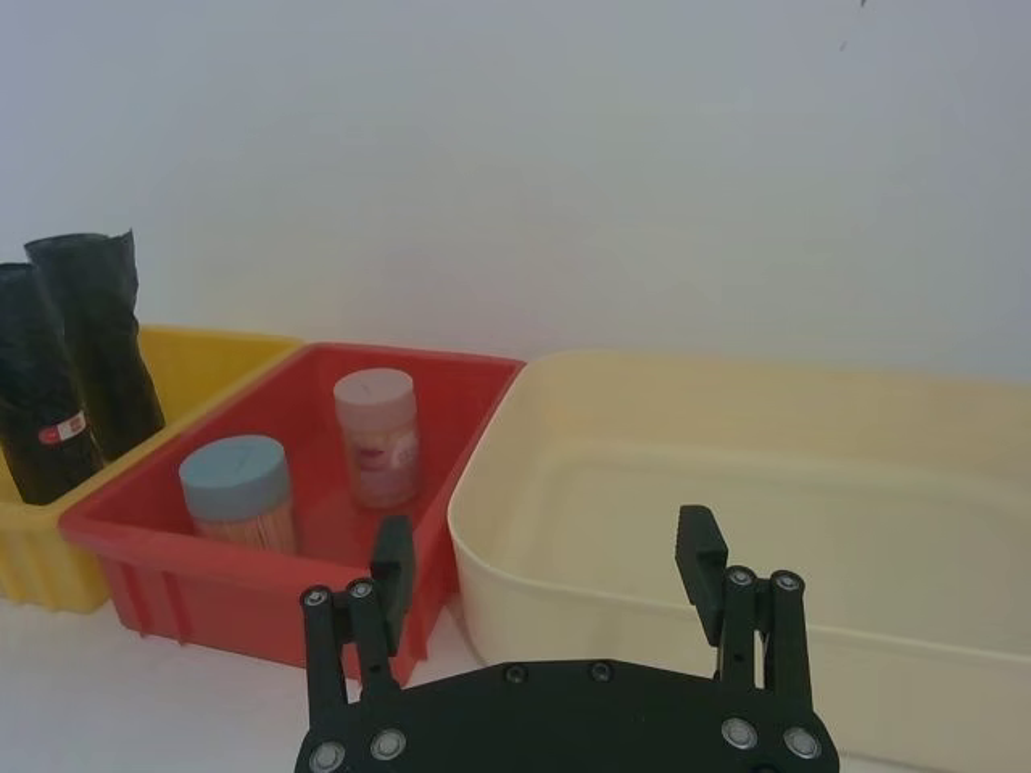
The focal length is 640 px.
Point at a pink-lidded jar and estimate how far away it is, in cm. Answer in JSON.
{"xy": [377, 411], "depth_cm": 37.3}
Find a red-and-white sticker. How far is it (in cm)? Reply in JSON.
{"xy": [66, 430], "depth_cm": 35.4}
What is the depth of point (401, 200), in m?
0.495
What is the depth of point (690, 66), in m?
0.403
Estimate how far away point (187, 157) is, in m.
0.520
